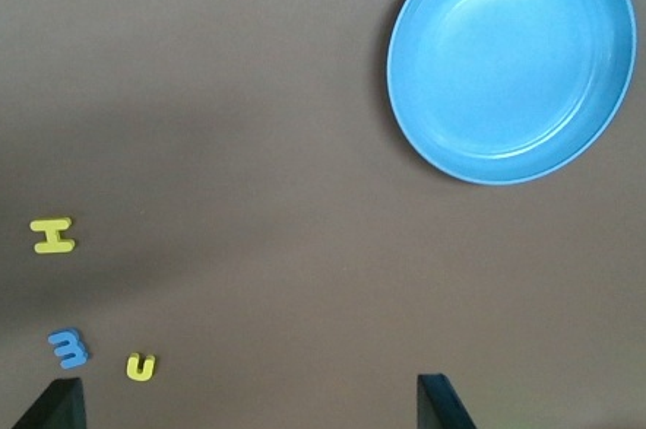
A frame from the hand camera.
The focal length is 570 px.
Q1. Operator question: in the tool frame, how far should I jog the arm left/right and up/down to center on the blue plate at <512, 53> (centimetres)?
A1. The gripper should go 19.2 cm right and 12.6 cm up.

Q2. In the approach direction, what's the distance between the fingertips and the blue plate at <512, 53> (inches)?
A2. Looks like 12.0 in.

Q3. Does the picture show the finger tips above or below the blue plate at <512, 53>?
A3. The finger tips appear below the blue plate at <512, 53> in the picture.

